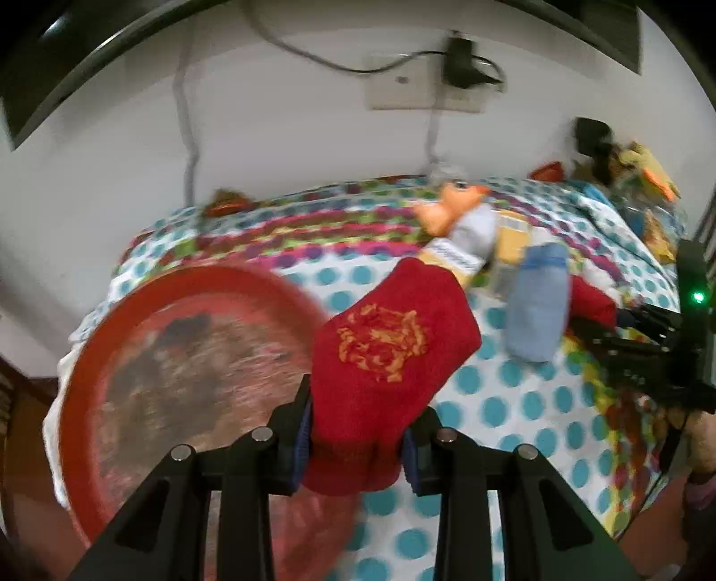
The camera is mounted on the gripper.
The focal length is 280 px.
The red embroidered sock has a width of 45 millimetres.
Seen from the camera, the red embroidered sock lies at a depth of 84 millimetres.
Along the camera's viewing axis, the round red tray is 226 millimetres out.
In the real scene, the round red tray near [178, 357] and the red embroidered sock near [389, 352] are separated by 232 millimetres, point to point.
